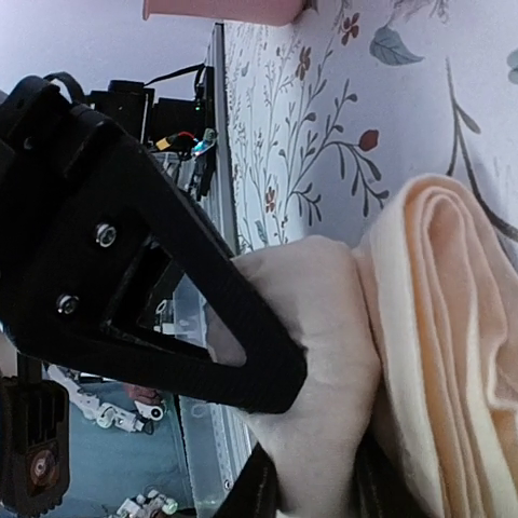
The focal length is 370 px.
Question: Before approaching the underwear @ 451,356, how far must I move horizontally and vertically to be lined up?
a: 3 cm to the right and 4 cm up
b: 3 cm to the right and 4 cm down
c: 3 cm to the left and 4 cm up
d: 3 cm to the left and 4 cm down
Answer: a: 3 cm to the right and 4 cm up

